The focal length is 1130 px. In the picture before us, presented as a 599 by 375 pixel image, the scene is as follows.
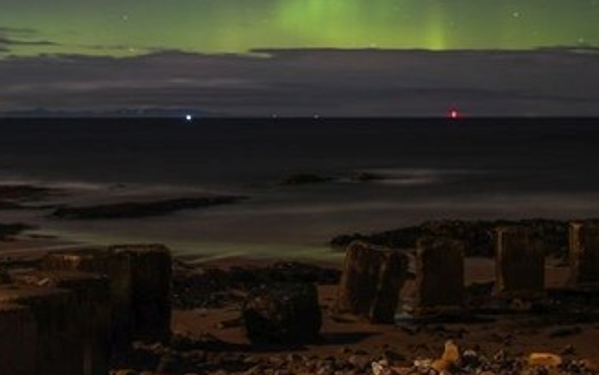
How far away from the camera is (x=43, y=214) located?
118 ft

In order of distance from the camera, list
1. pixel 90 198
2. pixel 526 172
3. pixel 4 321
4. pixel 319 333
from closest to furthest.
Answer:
pixel 4 321 < pixel 319 333 < pixel 90 198 < pixel 526 172

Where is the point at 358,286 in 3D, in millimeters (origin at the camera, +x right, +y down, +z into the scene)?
(706, 1205, 14124)

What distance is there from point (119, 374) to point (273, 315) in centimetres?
286

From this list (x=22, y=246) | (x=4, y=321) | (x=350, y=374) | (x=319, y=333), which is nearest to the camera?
(x=4, y=321)

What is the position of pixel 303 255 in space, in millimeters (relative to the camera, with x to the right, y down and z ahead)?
(61, 1485, 25219)

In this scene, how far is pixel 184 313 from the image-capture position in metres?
15.5

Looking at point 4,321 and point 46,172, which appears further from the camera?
point 46,172

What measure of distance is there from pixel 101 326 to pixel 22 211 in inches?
1121

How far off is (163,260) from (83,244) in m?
16.0

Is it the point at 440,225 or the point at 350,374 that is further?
the point at 440,225

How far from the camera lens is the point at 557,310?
14.9m

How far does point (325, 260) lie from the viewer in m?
24.2

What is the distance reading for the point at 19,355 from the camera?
813 cm

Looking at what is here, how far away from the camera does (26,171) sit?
2505 inches

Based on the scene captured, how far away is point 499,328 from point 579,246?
3.26 metres

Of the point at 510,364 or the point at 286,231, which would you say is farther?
the point at 286,231

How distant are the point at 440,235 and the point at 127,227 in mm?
9998

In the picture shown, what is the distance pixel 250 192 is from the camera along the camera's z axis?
45792 mm

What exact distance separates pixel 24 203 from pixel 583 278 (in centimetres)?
2751

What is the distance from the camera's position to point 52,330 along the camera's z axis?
8.59m

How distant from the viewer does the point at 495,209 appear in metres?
38.1

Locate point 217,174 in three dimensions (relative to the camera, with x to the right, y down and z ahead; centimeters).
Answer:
(-433, -67, 5900)
